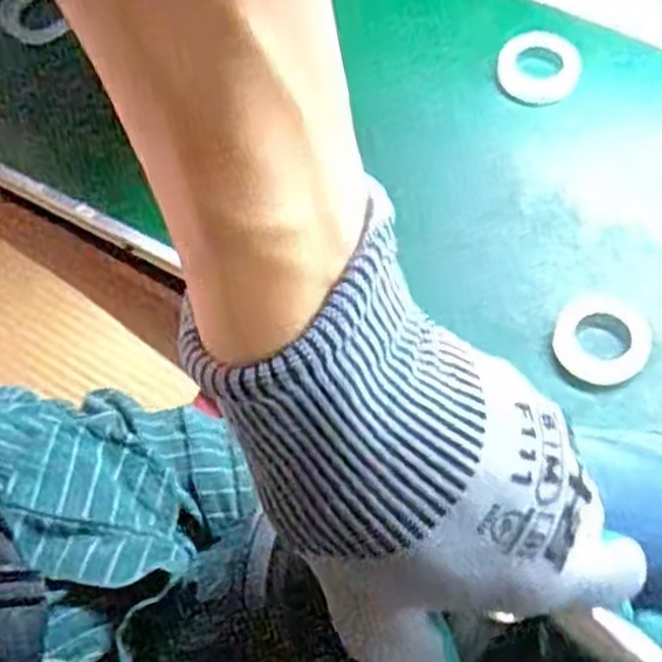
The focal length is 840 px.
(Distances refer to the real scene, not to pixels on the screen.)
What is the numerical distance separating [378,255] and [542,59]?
50.2 cm

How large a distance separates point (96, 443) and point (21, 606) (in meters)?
0.09

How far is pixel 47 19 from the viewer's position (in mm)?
711

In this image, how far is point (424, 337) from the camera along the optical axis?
21.8cm

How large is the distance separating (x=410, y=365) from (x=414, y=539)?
1.74 inches

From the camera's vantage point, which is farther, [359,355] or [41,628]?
[41,628]

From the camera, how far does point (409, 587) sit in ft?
0.72

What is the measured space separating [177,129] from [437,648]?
161 millimetres

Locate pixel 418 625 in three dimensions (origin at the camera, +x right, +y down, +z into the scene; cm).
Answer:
(2.5, 8.4, 23.4)

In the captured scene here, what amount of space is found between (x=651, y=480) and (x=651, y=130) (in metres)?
0.33

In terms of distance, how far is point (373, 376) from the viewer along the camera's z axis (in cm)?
20.2

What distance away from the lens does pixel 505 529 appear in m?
0.22

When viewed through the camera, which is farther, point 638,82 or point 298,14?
point 638,82

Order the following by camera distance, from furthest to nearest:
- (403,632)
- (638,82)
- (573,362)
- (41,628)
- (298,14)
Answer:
(638,82) > (573,362) > (41,628) > (403,632) > (298,14)

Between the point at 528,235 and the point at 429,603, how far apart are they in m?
0.39

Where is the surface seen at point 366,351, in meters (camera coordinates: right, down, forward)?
(0.009, 0.005, 0.199)

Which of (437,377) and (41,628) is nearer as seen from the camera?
(437,377)

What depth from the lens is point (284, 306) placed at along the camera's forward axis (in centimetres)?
18.1

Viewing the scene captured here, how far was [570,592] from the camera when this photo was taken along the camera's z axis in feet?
0.76

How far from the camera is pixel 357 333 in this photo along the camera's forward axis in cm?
19.3

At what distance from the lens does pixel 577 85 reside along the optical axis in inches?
24.76

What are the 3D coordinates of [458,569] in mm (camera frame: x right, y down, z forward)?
(33, 62, 214)

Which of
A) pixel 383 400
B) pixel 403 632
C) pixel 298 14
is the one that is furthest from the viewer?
pixel 403 632
